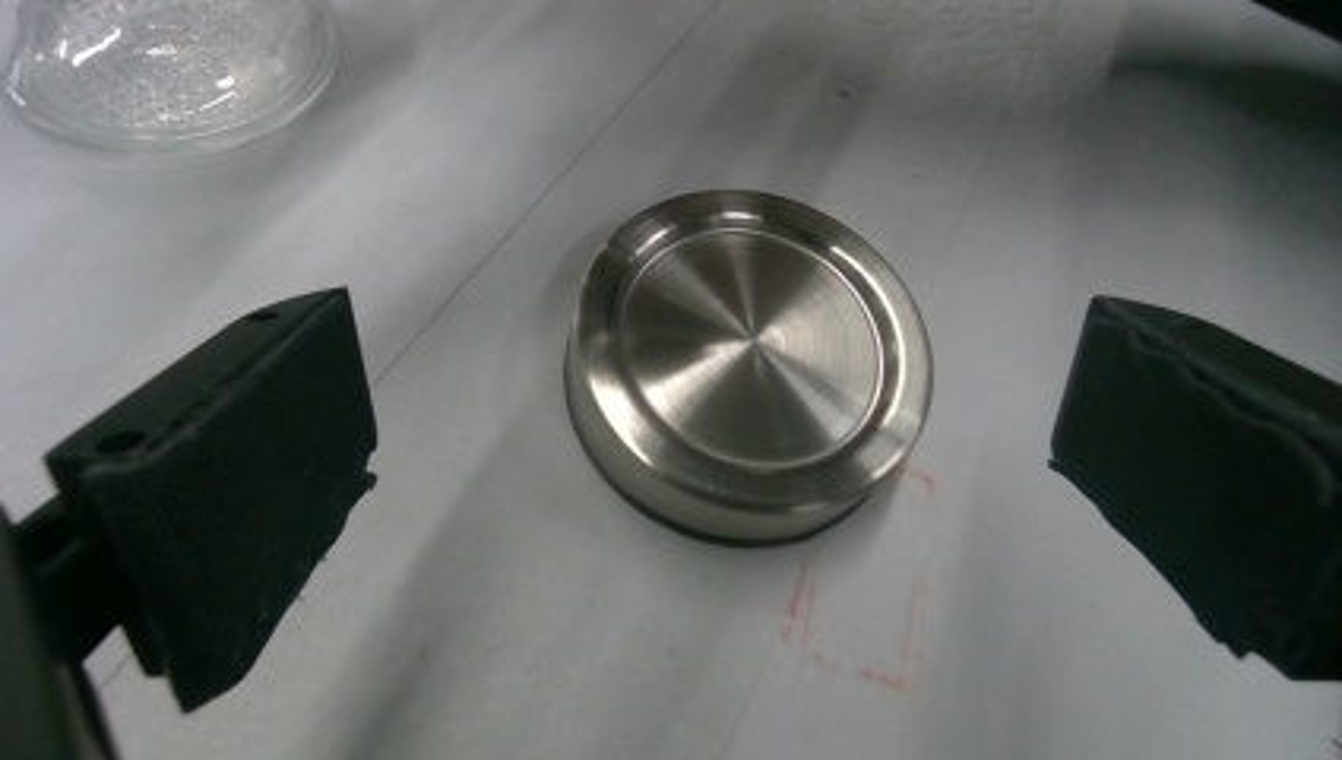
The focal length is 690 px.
Q: Not the length, the width: how wide is the lid near (751, 359)?
A: 7.0cm.
Q: Give me the depth of the lid near (751, 359).
A: 13.4cm.
